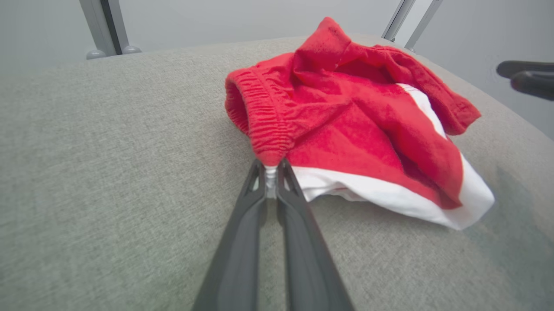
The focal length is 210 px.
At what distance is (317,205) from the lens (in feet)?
0.437

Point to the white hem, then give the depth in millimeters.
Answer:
(313, 179), 104 millimeters

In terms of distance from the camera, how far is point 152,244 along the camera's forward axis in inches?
3.96

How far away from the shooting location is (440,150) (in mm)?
118

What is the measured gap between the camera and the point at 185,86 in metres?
0.193

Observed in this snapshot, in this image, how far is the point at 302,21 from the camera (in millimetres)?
673

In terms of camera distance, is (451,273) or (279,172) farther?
(451,273)

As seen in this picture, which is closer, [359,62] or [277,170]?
[277,170]

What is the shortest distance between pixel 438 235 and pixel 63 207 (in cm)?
22.8

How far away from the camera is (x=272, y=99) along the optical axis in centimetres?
10.7

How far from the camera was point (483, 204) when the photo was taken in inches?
4.47

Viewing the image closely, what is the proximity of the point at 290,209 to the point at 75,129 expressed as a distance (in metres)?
0.159

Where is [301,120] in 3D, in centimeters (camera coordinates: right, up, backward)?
(1.3, 1.5, -10.9)

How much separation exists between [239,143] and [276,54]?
0.604ft

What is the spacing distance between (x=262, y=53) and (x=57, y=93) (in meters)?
0.215

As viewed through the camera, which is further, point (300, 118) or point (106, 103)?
point (106, 103)

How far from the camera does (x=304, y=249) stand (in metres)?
0.061

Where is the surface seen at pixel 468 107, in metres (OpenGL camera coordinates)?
(0.158, 0.034, -0.168)
